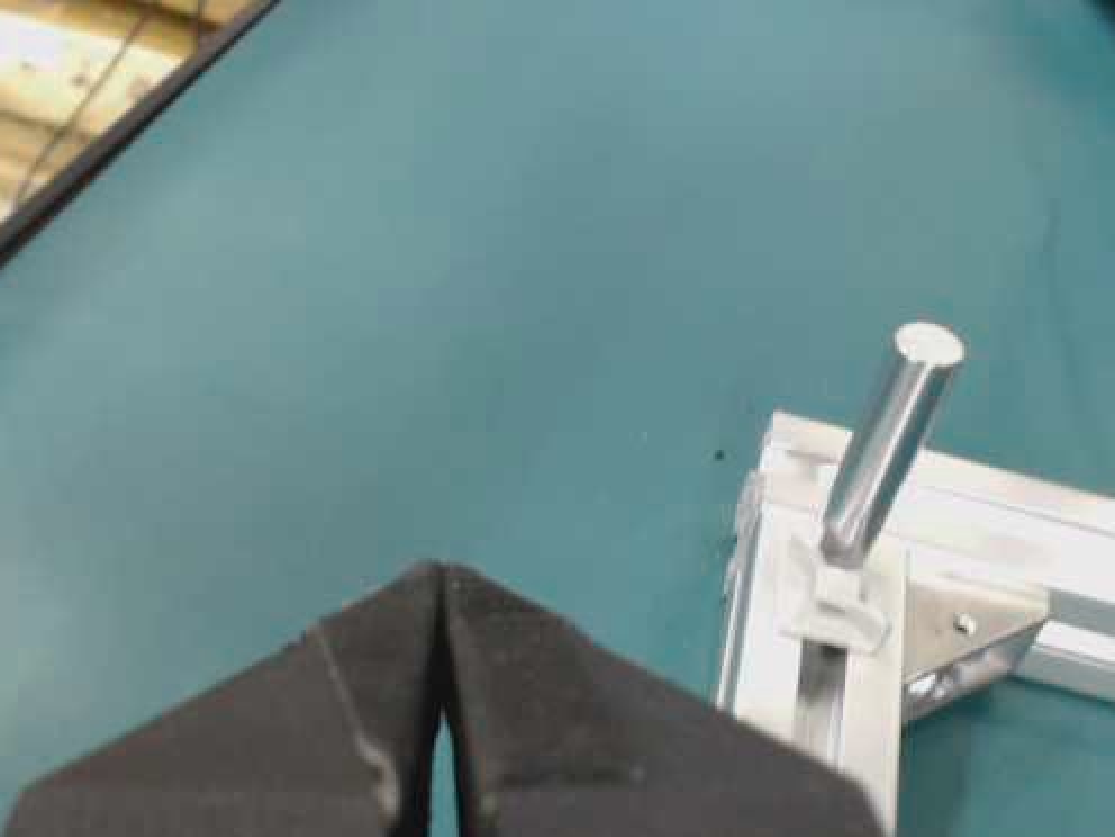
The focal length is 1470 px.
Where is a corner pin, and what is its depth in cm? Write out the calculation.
Pixel: (889, 451)
Edges: (856, 430), (915, 458)
Span in the image = √((915 − 856)² + (458 − 430)²) = 65 px
Physical span ≈ 1.1 cm
Depth = focal length × physical span ÷ span in the image = 1470 × 1.1 ÷ 65 = 24.9 cm
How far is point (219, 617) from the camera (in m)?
0.293
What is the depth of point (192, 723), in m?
0.097
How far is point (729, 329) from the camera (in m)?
0.376
